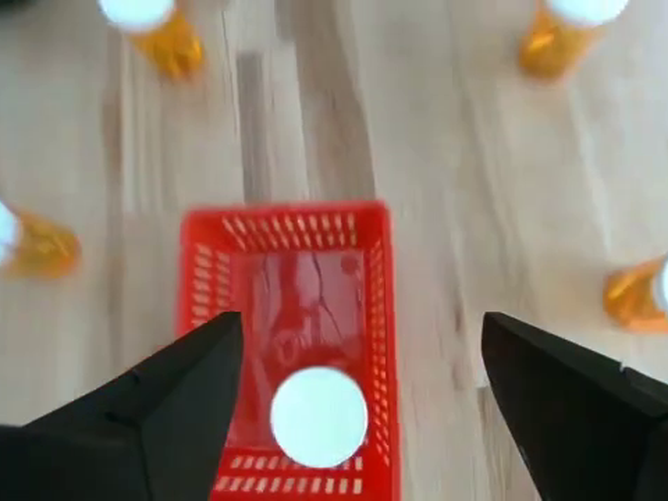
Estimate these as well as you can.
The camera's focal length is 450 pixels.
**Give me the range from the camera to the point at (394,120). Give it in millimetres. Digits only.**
307

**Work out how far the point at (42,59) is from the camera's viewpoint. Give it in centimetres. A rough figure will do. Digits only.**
34

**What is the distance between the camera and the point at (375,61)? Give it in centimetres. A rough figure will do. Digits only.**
32

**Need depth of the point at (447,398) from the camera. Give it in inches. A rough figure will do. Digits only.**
11

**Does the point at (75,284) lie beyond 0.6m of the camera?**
no

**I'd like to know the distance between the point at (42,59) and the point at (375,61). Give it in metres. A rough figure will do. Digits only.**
0.25

